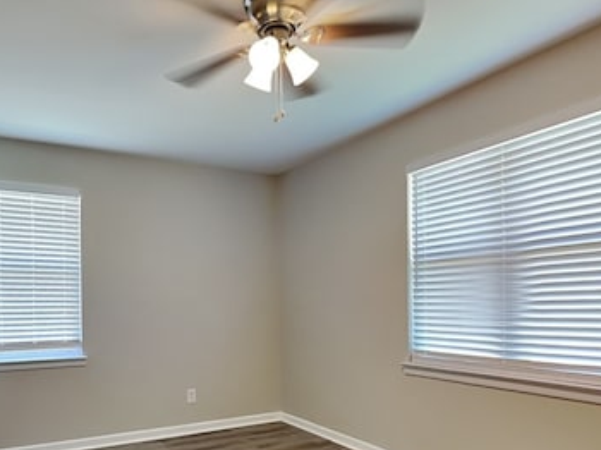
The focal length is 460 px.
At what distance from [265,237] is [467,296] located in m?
2.06

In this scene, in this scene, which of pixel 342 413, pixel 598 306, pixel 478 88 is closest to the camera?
pixel 598 306

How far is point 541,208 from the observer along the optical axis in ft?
9.00

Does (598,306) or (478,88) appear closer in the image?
(598,306)

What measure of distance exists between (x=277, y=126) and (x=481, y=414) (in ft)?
7.44

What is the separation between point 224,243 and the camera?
14.0 feet

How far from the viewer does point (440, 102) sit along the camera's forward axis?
10.7 ft

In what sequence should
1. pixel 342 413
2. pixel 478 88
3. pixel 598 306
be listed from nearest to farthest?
pixel 598 306
pixel 478 88
pixel 342 413

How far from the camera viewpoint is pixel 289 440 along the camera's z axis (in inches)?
145

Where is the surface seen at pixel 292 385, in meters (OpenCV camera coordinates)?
(-0.09, 1.53, 4.25)

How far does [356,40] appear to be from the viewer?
225 centimetres

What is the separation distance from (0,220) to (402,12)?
2.94 meters

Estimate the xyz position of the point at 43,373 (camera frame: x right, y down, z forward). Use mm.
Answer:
(-1968, 1127, 3110)

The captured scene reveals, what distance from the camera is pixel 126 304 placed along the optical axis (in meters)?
3.60

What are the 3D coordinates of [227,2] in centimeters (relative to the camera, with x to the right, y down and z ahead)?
(-32, -89, 203)

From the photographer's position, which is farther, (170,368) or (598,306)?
(170,368)

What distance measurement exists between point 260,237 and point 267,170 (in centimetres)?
64

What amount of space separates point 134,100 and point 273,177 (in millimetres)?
2043

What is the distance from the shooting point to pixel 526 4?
2362mm

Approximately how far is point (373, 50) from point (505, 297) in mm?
1522

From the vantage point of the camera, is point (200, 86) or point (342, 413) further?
point (342, 413)

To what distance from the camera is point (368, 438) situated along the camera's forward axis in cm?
345

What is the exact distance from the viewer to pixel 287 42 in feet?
7.04
